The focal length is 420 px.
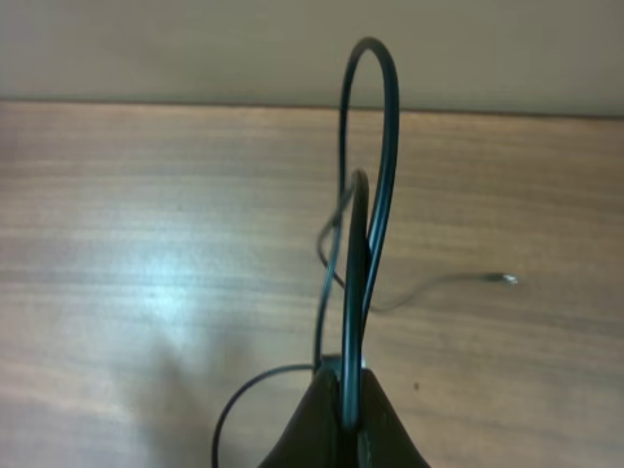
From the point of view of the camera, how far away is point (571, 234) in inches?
16.27

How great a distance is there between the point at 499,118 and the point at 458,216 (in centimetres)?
13.0

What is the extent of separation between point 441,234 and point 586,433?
22.6 centimetres

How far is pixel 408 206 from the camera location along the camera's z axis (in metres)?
0.460

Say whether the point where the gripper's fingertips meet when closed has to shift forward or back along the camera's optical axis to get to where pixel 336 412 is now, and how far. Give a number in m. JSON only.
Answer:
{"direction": "back", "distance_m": 0.019}

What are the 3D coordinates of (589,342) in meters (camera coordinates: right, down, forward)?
(0.265, 0.104, 0.379)

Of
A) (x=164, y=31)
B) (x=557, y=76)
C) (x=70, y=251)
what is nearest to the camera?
(x=557, y=76)

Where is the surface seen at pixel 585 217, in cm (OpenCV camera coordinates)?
(28.6, -1.7, 41.6)

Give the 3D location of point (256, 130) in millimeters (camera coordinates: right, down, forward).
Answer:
(-67, -129, 534)

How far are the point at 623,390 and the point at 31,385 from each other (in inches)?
23.91

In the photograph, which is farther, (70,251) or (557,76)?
(70,251)

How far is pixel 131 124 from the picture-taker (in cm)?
57.9

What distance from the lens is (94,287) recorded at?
1.680ft

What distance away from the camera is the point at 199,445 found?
16.91 inches

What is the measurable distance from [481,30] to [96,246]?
0.488 m

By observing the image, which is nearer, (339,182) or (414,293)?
(414,293)

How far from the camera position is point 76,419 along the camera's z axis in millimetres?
466

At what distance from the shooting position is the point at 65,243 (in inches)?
21.26

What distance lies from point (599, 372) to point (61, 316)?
0.574m

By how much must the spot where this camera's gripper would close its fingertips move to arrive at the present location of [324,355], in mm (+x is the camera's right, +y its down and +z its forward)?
(5, 86, 324)

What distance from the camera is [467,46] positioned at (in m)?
0.401

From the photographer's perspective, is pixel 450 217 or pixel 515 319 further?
pixel 450 217

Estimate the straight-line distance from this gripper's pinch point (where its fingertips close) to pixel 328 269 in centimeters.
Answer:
36.2

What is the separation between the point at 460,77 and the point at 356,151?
0.140 metres

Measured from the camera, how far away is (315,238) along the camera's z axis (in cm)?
47.2

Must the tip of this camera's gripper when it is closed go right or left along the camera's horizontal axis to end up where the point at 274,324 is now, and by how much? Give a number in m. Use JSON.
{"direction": "left", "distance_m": 0.046}

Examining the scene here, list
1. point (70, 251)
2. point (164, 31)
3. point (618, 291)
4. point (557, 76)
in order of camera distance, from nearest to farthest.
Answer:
point (618, 291)
point (557, 76)
point (164, 31)
point (70, 251)
